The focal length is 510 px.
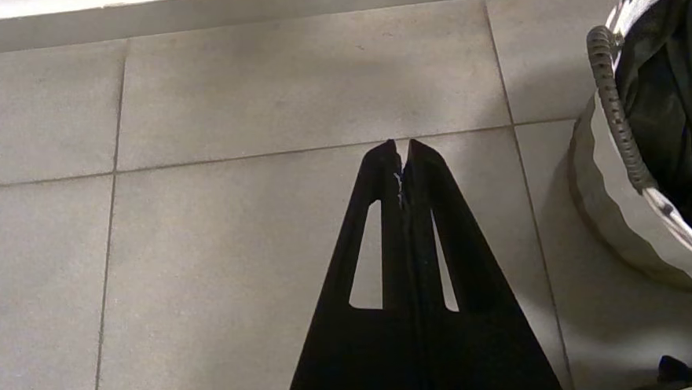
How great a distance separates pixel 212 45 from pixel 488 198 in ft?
1.57

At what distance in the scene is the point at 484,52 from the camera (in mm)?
761

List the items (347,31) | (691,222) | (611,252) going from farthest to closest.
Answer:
1. (347,31)
2. (611,252)
3. (691,222)

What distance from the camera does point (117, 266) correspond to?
0.71 metres

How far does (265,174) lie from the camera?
73.2 centimetres

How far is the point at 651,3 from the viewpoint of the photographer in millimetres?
457

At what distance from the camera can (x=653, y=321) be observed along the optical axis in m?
0.63

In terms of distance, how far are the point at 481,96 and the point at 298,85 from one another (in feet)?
0.88

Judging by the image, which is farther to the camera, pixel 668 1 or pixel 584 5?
pixel 584 5

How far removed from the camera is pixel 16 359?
0.69 meters

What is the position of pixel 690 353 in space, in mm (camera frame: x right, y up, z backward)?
(415, -190, -610)

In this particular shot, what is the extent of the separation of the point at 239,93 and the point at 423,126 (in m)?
0.28

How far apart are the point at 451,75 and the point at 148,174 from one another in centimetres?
46.5

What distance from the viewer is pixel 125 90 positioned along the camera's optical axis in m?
0.79

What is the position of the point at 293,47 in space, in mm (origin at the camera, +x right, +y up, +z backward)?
(-79, 228, -788)

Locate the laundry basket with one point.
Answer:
[626,236]

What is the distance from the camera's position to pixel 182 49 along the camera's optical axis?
80.3 cm

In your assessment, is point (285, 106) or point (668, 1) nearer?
point (668, 1)
